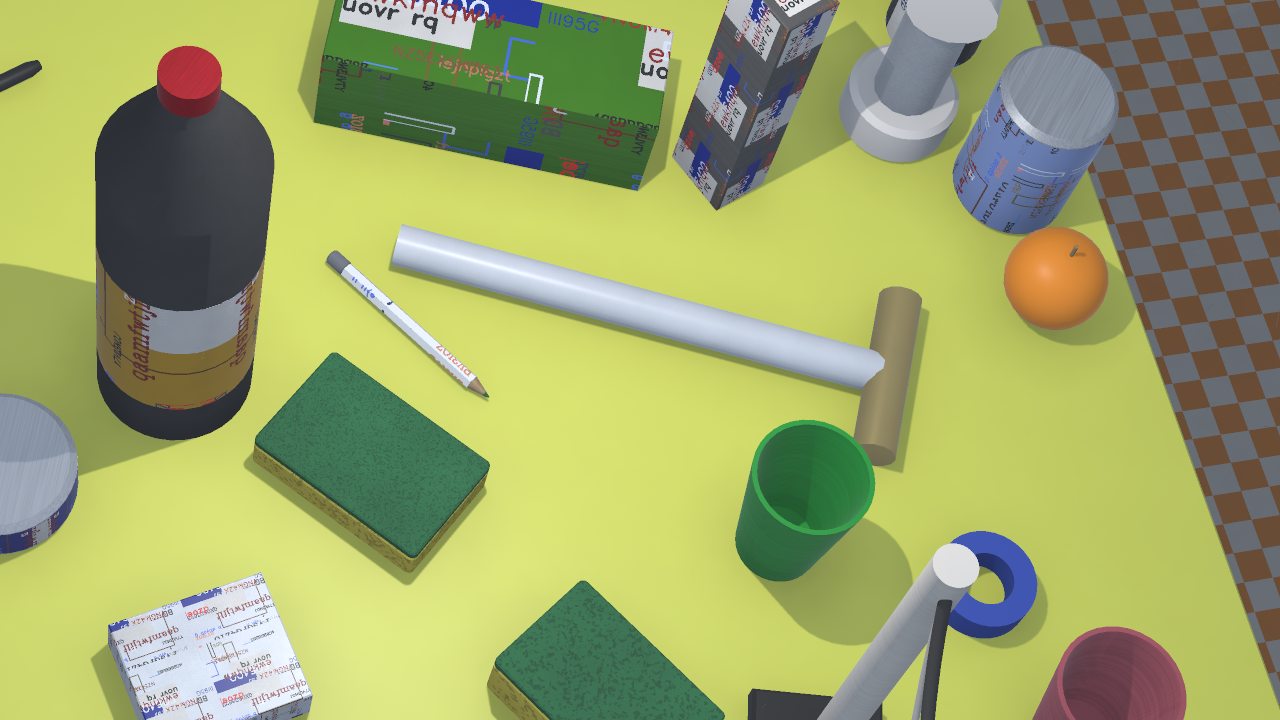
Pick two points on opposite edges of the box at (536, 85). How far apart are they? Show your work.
True size ~ 20.2 cm
Endpoints: (326, 41), (661, 111)
Apparent size = sqrt((661 - 326)**2 + (111 - 41)**2) = 342 px
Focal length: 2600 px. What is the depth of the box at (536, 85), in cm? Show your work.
Distance from the camera = focal length * true size / apparent size = 2600 * 20.2 / 342 = 153.6 cm
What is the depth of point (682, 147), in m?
1.603
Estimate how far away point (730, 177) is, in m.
1.574
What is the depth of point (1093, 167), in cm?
264.3
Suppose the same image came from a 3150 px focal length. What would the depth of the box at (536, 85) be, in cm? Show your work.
Distance from the camera = focal length * true size / apparent size = 3150 * 20.2 / 342 = 186.1 cm
